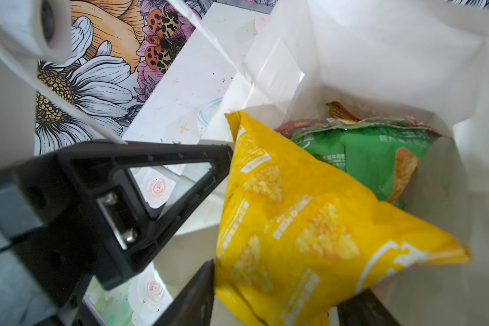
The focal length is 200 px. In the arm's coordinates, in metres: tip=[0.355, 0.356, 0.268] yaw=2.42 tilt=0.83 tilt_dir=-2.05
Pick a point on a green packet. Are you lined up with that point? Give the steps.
Green packet: pixel (377, 149)
Where the gripper would land if lowered straight down: (272, 272)
Gap right in the image: about 0.064 m
Gap up in the image: about 0.065 m
Image right, in the arm's axes = (cos(yaw), sin(yaw)) = (cos(2.42), sin(2.42)) = (-0.751, 0.661)
Image up, in the arm's axes = (-sin(yaw), cos(yaw)) = (-0.661, -0.751)
Move = gap right * image right + gap up * image up = 0.064 * (-0.751, 0.661) + 0.065 * (-0.661, -0.751) = (-0.091, -0.007) m
Goal = tip + move = (0.355, 0.356) + (-0.091, -0.007) = (0.264, 0.349) m
Length of the move = sqrt((-0.091)^2 + (-0.007)^2) = 0.091 m
Lined up (within 0.02 m)? 0.091 >= 0.02, so no
